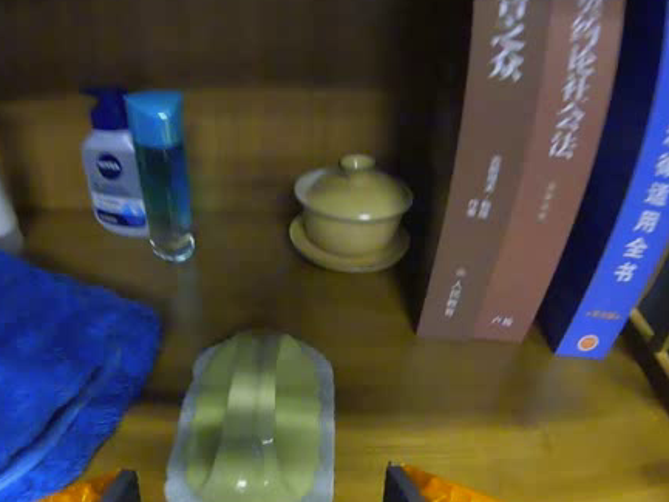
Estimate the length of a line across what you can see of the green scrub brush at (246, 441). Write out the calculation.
Physical span ≈ 7.0 cm
Endpoints: (173, 441), (334, 441)
Span in the image = 334 - 173 = 161 px
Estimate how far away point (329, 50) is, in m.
0.330
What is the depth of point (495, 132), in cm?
20.7
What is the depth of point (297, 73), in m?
0.345
